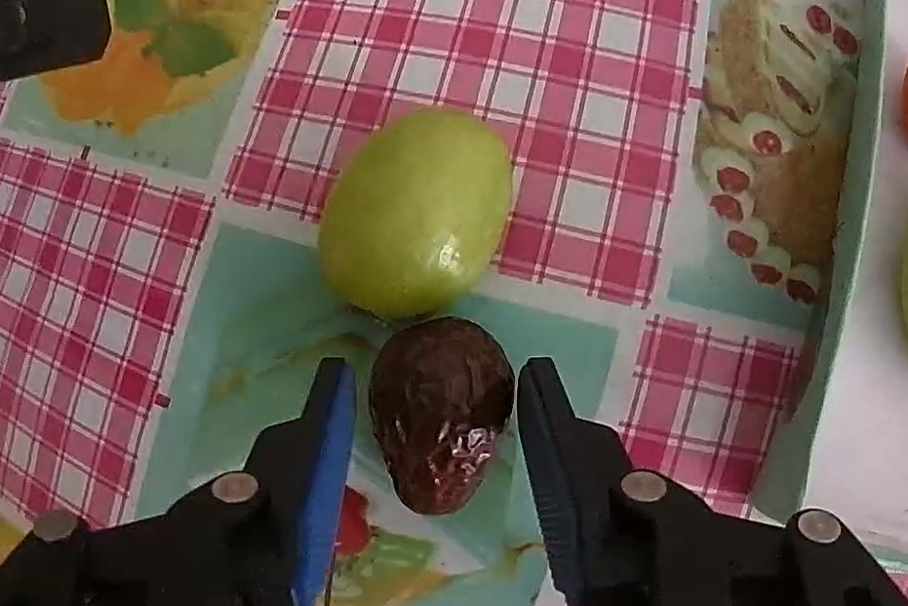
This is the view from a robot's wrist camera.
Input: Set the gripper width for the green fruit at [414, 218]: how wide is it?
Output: 3.8 cm
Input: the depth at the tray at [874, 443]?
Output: 12.1 cm
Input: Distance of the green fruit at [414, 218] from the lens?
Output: 12.5 cm
